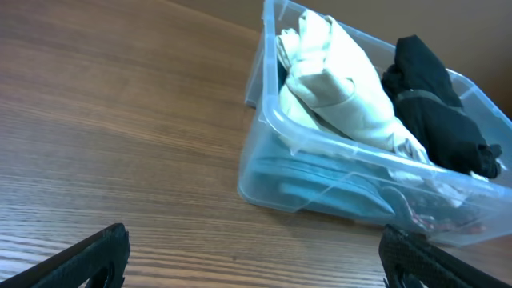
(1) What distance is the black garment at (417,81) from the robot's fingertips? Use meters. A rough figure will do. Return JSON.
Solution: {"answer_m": 0.34}
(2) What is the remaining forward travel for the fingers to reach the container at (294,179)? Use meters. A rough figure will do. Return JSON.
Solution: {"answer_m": 0.14}
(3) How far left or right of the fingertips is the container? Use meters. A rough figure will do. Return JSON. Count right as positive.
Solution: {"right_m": 0.04}
